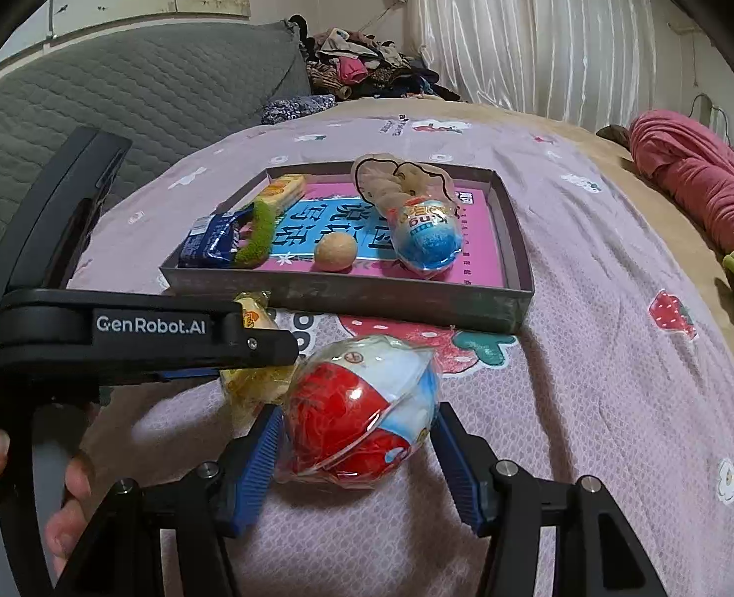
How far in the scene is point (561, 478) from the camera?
10.3 cm

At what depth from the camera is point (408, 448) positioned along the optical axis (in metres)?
0.088

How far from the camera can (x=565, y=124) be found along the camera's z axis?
0.997 metres

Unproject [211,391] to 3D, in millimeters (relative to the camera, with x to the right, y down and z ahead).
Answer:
(-95, 55, 162)

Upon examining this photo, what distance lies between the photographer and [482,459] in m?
0.072

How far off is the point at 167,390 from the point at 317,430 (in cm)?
14.2

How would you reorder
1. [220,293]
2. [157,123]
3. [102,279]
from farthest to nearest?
[157,123], [102,279], [220,293]

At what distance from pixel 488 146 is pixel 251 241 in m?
0.455

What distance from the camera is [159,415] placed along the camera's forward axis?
0.148 metres

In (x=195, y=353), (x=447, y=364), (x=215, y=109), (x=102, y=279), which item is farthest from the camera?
(x=215, y=109)

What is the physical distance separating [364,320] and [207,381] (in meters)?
0.112

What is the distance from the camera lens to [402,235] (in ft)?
0.691

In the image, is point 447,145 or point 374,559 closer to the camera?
point 374,559

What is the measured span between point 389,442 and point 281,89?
60.47 inches

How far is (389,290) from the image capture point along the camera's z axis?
19.0cm

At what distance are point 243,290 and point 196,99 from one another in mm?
952

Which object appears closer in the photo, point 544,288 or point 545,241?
point 544,288

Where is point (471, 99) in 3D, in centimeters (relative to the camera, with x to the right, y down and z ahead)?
(77.4, -150.1, 182.3)

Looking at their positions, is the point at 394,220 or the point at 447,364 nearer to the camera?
the point at 447,364

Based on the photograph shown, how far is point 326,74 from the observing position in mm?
1363

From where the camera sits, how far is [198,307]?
0.082m

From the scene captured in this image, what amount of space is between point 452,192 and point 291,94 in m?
1.397

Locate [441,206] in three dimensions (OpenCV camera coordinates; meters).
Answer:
(0.054, -0.068, 0.212)
